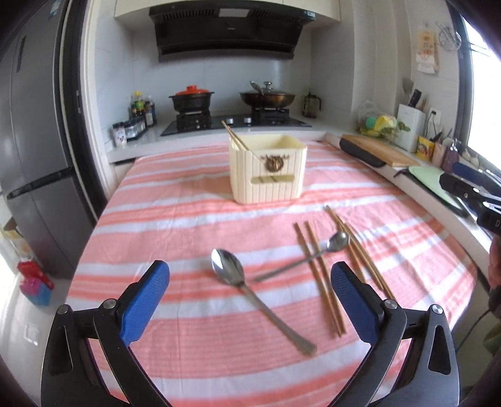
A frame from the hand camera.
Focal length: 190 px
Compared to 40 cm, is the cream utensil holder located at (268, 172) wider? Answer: no
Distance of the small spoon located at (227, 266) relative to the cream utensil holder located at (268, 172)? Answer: 21.2 cm
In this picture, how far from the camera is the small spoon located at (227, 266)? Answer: 27.1 cm
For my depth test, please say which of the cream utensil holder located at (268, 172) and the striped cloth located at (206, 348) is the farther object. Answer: the cream utensil holder
